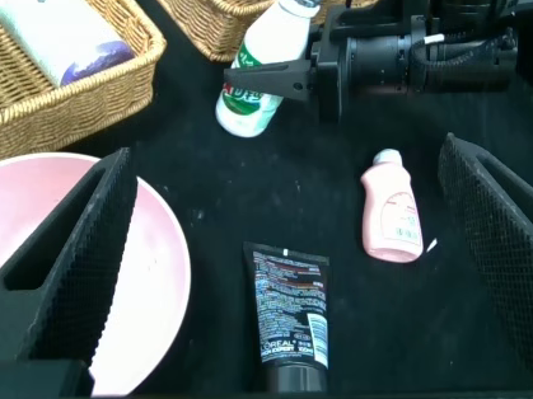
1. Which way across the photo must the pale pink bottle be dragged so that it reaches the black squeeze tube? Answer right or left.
left
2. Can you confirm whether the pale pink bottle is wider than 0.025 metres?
yes
